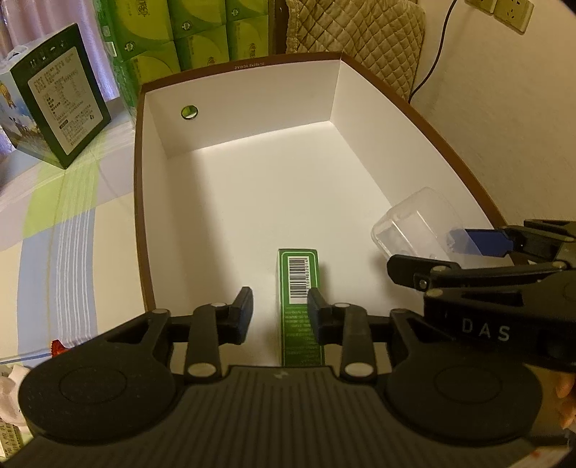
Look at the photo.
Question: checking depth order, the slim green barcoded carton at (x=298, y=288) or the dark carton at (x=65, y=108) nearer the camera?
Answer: slim green barcoded carton

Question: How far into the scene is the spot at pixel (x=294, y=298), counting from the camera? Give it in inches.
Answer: 7.3

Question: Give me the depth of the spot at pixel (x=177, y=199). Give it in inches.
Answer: 11.6

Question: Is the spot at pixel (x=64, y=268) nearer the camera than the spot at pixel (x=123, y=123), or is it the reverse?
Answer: spot at pixel (x=64, y=268)

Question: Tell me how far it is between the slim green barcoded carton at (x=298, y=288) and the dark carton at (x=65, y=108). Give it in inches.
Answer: 16.2

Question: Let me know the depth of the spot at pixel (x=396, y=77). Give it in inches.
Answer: 22.8

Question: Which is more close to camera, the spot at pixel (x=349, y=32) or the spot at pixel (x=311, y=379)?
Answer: spot at pixel (x=311, y=379)

